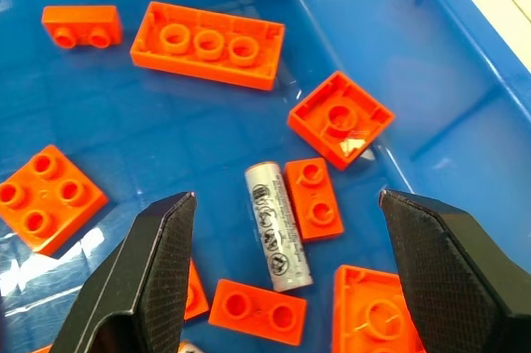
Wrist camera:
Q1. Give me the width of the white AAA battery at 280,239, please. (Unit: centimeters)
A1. 1.4cm

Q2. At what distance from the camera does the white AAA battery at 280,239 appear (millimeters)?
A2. 137mm

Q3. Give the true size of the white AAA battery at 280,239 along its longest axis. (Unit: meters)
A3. 0.049m

